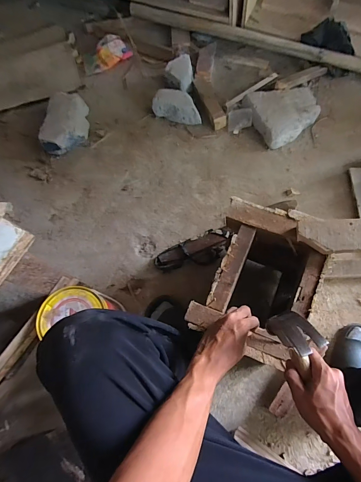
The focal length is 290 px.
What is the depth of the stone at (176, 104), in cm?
93.0
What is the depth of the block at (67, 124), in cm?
91.8
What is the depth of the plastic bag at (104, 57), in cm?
100.7
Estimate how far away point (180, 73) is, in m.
0.920
